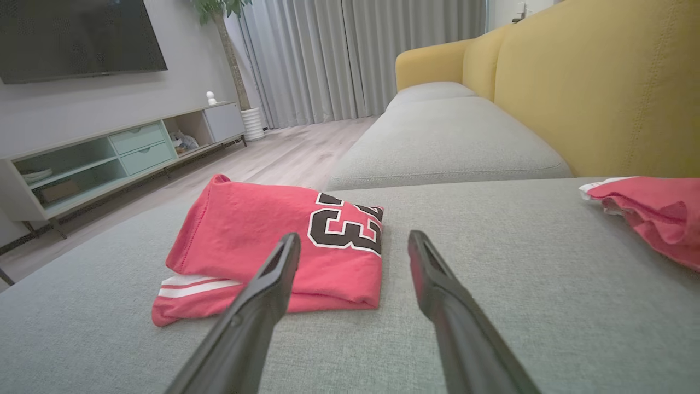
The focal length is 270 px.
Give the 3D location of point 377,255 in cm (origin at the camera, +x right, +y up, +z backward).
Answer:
(2.4, -3.3, -23.8)

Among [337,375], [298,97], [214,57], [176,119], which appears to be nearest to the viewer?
[337,375]

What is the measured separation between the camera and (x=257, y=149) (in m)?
2.90

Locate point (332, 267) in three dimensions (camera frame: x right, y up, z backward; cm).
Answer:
(-1.5, -4.2, -23.5)

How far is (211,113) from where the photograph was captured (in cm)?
256.8

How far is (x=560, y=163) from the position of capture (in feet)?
1.77

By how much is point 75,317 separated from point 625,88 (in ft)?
2.84

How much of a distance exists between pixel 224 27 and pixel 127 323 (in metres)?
3.68

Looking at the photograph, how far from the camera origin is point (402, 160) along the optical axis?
634 mm

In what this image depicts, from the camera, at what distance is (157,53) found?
7.554ft

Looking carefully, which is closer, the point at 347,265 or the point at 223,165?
the point at 347,265

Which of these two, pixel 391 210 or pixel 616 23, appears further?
pixel 616 23

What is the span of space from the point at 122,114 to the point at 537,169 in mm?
2829

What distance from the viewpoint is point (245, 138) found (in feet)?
10.61

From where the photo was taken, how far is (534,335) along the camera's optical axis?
177 millimetres

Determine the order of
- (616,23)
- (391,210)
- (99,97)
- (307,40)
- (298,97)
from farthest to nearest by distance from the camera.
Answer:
1. (298,97)
2. (307,40)
3. (99,97)
4. (616,23)
5. (391,210)

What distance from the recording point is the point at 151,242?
397mm

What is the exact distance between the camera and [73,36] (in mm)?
1701

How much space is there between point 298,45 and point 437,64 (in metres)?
1.99

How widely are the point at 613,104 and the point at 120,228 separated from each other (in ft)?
3.13

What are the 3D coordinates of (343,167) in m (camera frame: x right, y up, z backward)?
(-0.018, 0.130, -0.685)

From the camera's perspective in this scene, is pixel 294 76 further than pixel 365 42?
Yes

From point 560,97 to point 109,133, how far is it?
2383mm
